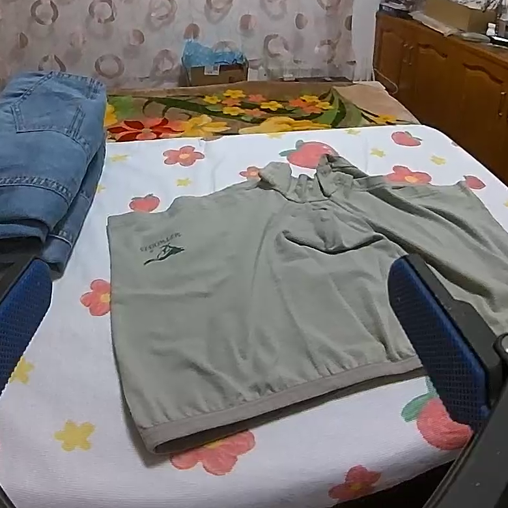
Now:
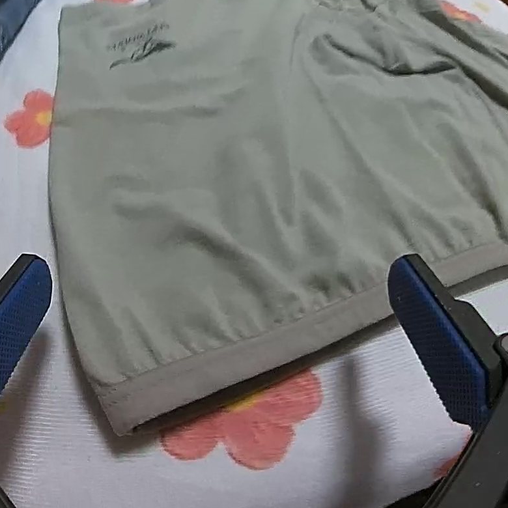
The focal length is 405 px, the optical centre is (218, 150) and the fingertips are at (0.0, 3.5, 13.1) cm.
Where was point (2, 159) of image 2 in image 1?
[82, 321]
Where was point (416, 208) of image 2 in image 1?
[324, 346]
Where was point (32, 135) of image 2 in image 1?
[99, 309]
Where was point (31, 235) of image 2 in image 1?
[104, 363]
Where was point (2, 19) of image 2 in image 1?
[70, 228]
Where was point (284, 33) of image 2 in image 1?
[257, 231]
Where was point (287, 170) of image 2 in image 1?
[245, 329]
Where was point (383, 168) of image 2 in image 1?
[308, 323]
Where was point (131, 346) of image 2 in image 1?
[157, 413]
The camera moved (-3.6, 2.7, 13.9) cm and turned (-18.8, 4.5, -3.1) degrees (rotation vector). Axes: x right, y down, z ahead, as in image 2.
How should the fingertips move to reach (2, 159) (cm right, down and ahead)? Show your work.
Same point in image 1: (82, 321)
Lens distortion: large, but it has little effect on this depth
Without the rotation = (82, 321) rotated by (18.8, -4.5, 3.1) degrees = (52, 174)
Shift in x = 52 - 2 = 50 px
Pixels from centre = 52 - 218 = -166 px
Depth = (focal length * move right - pixels from centre * move ahead) / shift = (405 * (-3.6) - (-166) * 13.9) / 50 = (-1458 - (-2307.4)) / 50 = 849.4 / 50 = 17.0 cm
Right of the camera ≈ -10.1 cm
Down from the camera ≈ 0.4 cm
Offset = (right, down, depth) - fingertips = (-10.1, 0.4, 17.0) - (0.0, 3.5, 13.1) = (-10.1, -3.1, 3.9) cm
Between the fingers? no
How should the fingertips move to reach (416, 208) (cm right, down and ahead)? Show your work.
Same point in image 1: (324, 346)
Lens distortion: large, but it has little effect on this depth
Without the rotation = (324, 346) rotated by (18.8, -4.5, 3.1) degrees = (276, 202)
Shift in x = 276 - 416 = -140 px
Pixels from centre = 276 - 218 = 58 px
Depth = (focal length * move right - pixels from centre * move ahead) / shift = (405 * (-3.6) - 58 * 13.9) / (-140) = (-1458 - 806.2) / (-140) = -2264.2 / (-140) = 16.2 cm
Right of the camera ≈ 8.7 cm
Down from the camera ≈ 2.5 cm
Offset = (right, down, depth) - fingertips = (8.7, 2.5, 16.2) - (0.0, 3.5, 13.1) = (8.7, -1.0, 3.1) cm
Between the fingers? no
